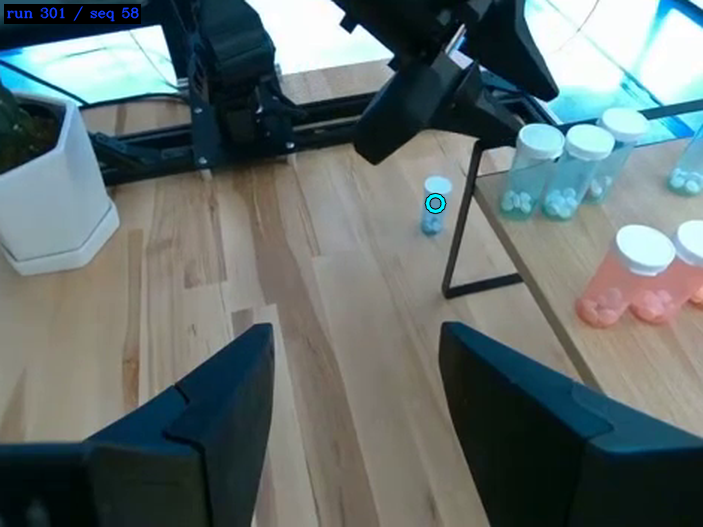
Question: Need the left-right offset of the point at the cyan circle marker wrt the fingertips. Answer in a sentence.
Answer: The off-center distance of the point at the cyan circle marker from the gripper centerline is 10.6 centimeters right.

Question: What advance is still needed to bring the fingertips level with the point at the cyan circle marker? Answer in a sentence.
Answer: Ignoring sideways offset, the point at the cyan circle marker is ahead of the fingertips along the gripper's axis by 37.7 centimeters.

